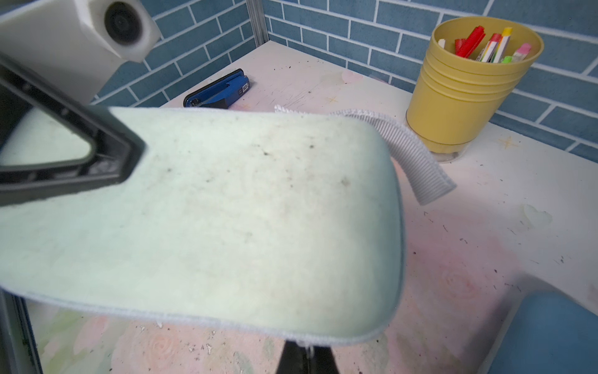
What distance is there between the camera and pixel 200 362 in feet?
0.796

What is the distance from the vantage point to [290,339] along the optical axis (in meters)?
0.075

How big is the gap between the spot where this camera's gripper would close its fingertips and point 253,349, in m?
0.199

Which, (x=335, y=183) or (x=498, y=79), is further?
(x=498, y=79)

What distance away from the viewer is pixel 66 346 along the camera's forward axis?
0.262 m

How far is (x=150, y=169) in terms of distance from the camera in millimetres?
90

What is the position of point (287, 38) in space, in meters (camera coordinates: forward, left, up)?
(0.631, 0.044, 0.436)

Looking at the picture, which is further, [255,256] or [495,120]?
[495,120]

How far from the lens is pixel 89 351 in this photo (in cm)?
25.7

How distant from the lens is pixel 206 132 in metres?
0.095

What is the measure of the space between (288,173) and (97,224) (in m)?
0.077

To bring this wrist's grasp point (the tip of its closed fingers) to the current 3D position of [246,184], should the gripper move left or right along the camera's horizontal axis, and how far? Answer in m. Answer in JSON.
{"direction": "left", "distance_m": 0.023}

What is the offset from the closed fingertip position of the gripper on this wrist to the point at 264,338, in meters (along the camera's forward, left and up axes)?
(0.153, 0.045, -0.109)

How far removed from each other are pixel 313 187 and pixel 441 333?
266 mm

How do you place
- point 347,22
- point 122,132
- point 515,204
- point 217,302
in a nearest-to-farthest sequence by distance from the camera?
1. point 217,302
2. point 122,132
3. point 515,204
4. point 347,22

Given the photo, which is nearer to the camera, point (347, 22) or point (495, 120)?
point (495, 120)

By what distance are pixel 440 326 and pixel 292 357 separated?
0.840ft

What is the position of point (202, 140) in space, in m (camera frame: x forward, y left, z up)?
(0.094, 0.044, 0.022)

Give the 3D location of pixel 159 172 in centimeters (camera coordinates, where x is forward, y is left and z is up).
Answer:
(8.9, 6.0, 0.8)

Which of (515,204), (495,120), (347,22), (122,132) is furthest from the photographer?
(347,22)

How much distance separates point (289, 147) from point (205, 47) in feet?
2.165

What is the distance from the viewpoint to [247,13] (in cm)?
62.2

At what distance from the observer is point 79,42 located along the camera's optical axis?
9.5 cm

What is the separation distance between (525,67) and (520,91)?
0.598 ft

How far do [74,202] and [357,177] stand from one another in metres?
0.115

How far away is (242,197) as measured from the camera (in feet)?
0.266

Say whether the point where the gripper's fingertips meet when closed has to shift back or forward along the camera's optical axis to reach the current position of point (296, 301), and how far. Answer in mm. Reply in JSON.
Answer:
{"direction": "back", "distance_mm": 35}
